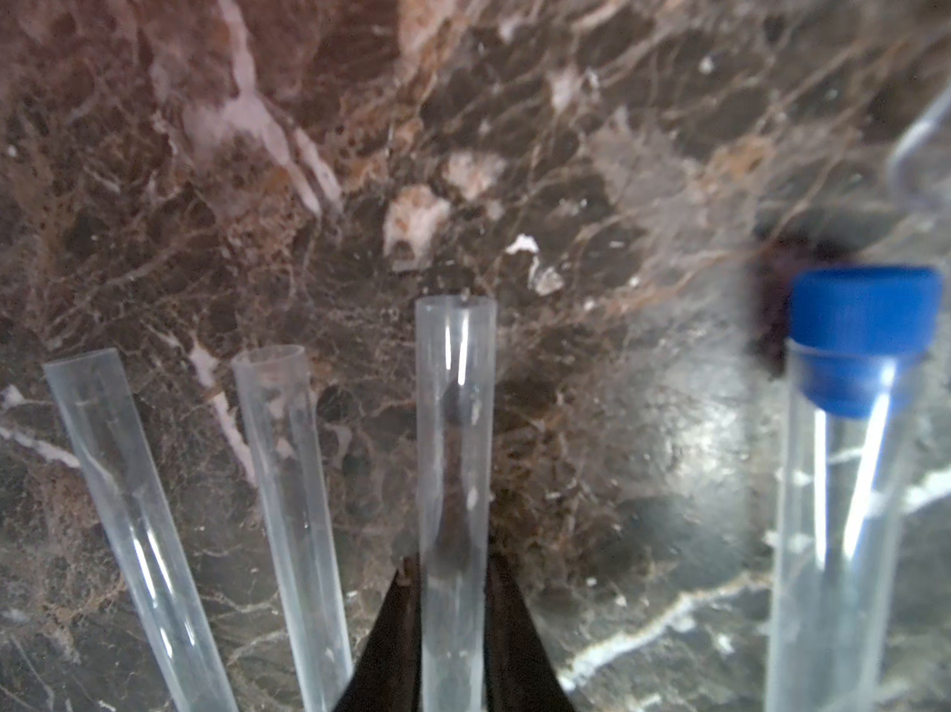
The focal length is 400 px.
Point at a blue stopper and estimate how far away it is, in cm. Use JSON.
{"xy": [862, 311], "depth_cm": 5.7}
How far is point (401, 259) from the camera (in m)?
0.085
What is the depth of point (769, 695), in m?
0.087
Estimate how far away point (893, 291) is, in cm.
5.5
